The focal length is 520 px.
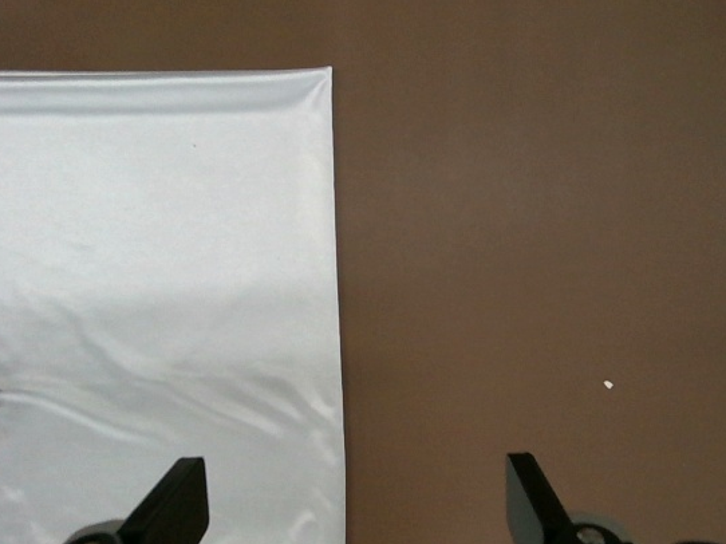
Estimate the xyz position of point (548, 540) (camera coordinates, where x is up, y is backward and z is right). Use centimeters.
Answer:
(-5.9, -11.0, 4.1)

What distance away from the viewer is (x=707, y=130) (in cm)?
54.9

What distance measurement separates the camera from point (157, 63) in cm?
56.4

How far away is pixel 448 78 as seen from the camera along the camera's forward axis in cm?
55.6

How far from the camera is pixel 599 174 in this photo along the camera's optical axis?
0.56 m

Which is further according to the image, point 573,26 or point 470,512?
point 470,512

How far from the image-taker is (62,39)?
56.5 centimetres

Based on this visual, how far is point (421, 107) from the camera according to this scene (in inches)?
21.99

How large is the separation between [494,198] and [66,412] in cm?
53.2

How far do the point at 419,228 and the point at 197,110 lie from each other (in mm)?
270

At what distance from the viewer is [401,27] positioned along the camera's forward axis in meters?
0.55

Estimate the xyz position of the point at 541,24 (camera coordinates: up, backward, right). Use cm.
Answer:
(26.7, -54.9, 19.3)

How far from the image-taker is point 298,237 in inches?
22.46

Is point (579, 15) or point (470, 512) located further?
point (470, 512)

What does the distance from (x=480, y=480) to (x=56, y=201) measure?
1.843 feet

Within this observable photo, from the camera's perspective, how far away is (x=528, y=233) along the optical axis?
0.56 meters

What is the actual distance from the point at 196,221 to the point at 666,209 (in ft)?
1.70

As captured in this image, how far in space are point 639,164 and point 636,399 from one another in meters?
0.27

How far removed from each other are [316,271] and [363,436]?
0.19 metres

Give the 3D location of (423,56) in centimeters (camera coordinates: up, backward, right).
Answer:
(23.1, -55.5, 6.6)
